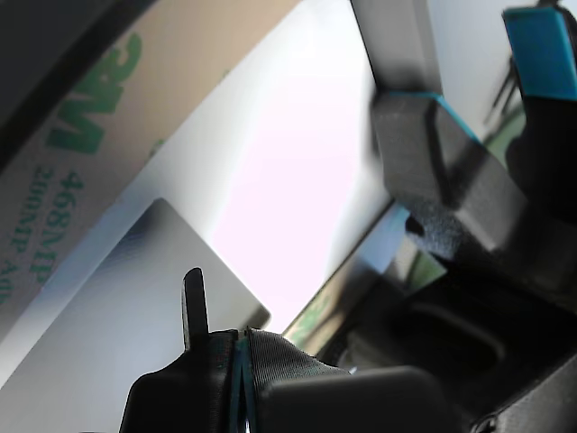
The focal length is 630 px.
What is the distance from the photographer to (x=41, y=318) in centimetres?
11.7

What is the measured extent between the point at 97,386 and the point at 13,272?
0.05 meters

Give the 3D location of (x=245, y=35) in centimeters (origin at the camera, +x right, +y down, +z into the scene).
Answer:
(-1.0, -3.8, 11.7)

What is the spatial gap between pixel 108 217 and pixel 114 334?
3.6 centimetres

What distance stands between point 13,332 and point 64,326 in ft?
0.05

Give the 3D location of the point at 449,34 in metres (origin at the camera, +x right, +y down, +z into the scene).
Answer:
(0.098, -0.127, 0.375)

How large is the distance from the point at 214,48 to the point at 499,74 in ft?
1.35

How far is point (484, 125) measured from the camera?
50.2 centimetres

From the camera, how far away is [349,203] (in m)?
0.19

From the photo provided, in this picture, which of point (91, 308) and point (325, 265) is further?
point (325, 265)

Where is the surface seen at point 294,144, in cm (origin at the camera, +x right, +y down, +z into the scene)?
(-0.1, -2.1, 15.1)

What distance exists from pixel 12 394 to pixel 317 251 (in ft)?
0.34

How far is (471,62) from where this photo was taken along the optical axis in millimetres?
421

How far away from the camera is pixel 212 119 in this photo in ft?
0.41

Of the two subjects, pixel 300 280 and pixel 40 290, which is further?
pixel 300 280

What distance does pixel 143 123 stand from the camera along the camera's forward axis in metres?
0.11

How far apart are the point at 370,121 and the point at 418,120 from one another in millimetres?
27

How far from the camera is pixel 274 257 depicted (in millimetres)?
173

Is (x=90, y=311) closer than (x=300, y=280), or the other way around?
(x=90, y=311)

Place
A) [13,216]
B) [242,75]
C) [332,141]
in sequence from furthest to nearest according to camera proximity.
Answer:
[332,141] → [242,75] → [13,216]

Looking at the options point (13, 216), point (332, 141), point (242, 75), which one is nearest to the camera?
point (13, 216)

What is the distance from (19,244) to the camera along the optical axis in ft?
0.33

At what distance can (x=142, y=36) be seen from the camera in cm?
9.7
